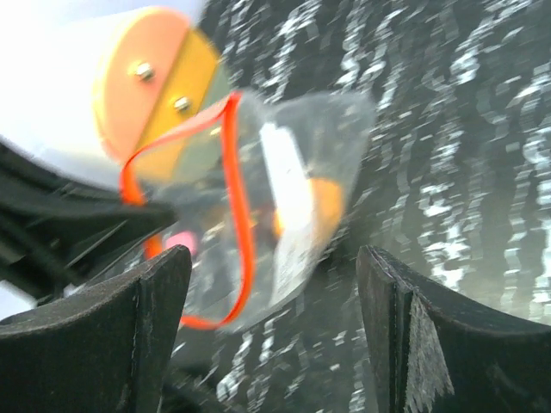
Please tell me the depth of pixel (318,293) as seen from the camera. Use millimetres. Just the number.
482

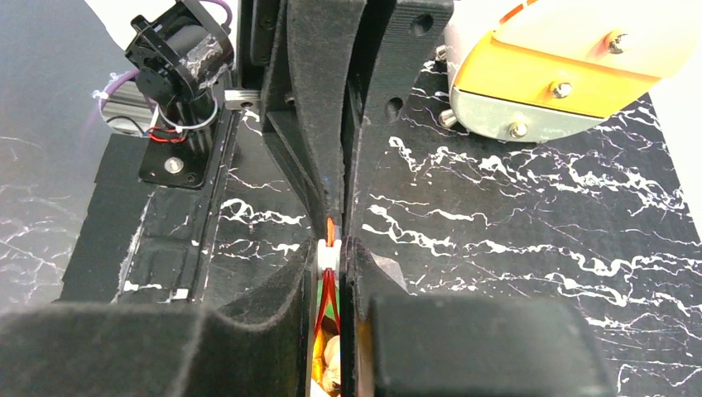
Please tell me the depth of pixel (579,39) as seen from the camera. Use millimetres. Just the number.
336

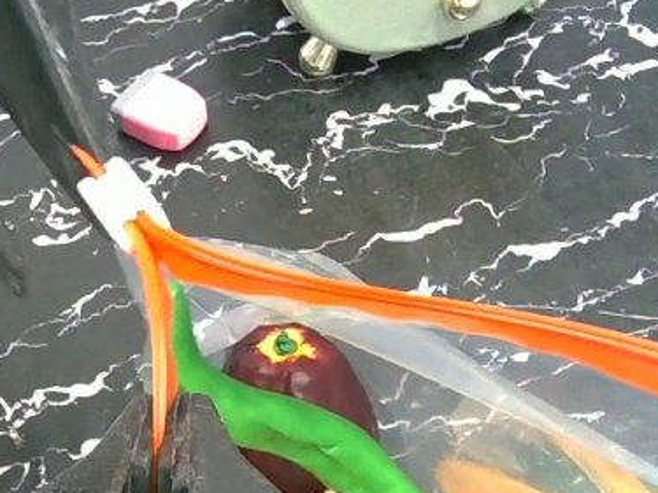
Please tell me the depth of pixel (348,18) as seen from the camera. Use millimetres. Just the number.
466

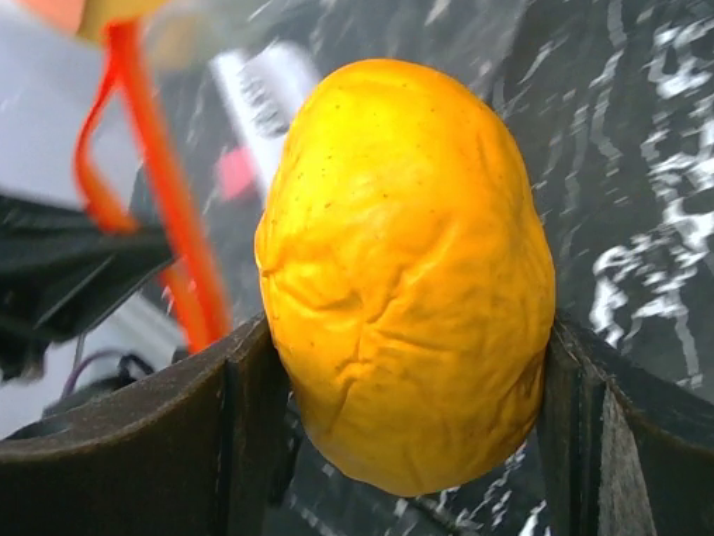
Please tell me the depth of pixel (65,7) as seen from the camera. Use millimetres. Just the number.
423

